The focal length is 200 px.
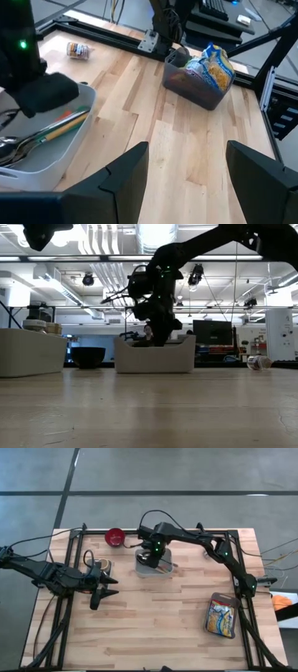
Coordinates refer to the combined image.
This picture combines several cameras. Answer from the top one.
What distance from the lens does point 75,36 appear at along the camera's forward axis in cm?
70.6

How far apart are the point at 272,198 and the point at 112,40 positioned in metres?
0.724

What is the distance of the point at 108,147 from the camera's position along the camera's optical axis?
1.372 ft

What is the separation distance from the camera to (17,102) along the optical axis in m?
0.297

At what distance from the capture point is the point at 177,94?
0.591 metres

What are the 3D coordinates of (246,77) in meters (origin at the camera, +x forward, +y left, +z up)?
(0.720, -0.367, 0.130)

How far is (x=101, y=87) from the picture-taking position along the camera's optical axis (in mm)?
548

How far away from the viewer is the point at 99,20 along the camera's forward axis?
2.678 feet

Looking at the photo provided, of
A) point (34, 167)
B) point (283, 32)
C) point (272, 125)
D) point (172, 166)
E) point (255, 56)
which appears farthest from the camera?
point (255, 56)

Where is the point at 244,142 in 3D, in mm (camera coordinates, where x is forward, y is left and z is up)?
(499, -248, -80)

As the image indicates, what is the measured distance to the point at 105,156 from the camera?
40.1 centimetres

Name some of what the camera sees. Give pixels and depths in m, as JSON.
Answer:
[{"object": "orange-handled utensil", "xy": [59, 132], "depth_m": 0.390}, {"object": "tray", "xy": [63, 158], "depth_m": 0.324}]

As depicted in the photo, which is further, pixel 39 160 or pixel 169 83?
pixel 169 83

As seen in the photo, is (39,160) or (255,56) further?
(255,56)

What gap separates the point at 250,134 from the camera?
526 millimetres

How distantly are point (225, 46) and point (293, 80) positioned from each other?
8.238 feet

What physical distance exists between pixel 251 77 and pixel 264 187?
75.1 cm

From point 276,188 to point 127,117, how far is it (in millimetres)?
436
